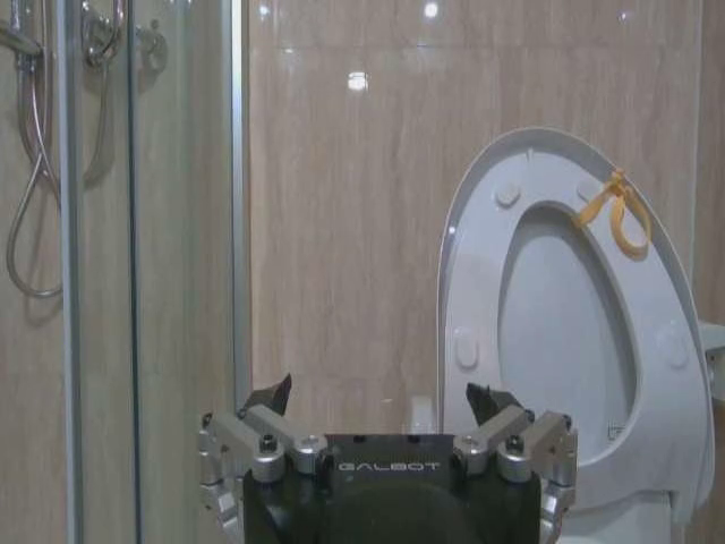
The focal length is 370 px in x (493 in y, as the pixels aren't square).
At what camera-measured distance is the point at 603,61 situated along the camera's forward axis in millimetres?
832

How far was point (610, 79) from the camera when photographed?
83.4 centimetres

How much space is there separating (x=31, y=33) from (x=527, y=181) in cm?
109.1

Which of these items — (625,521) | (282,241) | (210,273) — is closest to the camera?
(625,521)

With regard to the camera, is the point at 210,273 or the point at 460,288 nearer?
the point at 460,288

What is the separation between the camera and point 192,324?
67.8cm

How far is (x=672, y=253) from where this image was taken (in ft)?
1.757

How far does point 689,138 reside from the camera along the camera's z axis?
833 mm

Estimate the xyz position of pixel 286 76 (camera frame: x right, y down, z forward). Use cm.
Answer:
(-18.9, -35.8, 85.6)

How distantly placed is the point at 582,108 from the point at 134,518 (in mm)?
1033

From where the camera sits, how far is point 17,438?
2.860 feet

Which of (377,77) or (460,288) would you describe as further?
(377,77)

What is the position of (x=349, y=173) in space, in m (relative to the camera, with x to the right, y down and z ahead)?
(-0.041, -0.186, 0.859)

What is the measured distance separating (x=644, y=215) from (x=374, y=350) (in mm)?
546

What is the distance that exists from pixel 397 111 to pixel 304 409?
565 mm

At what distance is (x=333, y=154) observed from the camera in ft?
2.816

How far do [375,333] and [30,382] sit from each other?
2.731ft

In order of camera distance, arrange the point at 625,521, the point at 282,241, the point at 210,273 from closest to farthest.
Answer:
the point at 625,521 < the point at 210,273 < the point at 282,241

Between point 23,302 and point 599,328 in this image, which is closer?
point 599,328

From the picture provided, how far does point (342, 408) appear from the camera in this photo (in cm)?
86.2

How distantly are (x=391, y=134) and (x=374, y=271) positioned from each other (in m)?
0.243

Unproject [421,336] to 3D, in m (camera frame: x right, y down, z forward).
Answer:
(0.129, 0.098, 0.862)

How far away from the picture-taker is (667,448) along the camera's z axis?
0.507 meters
